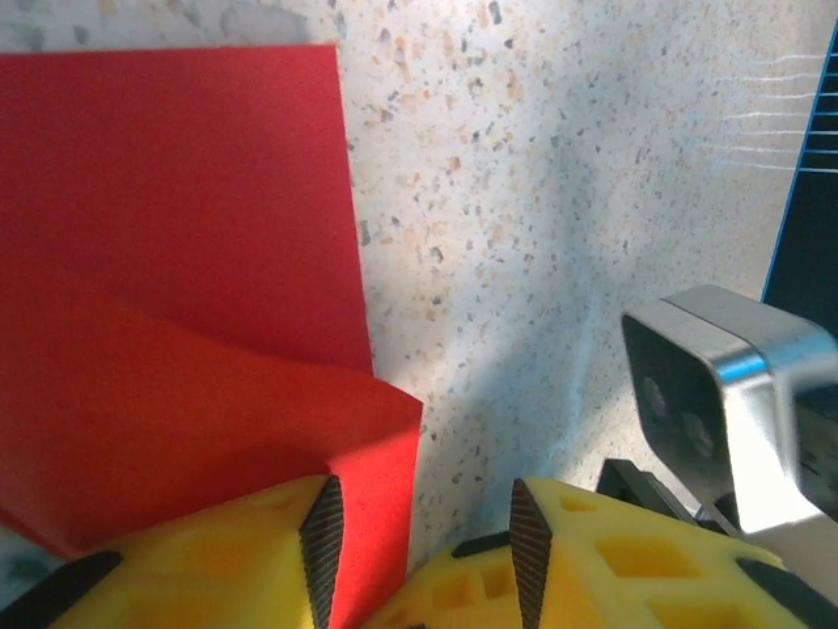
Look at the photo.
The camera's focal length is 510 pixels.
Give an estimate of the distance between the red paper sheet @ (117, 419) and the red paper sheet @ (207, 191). 3.1 centimetres
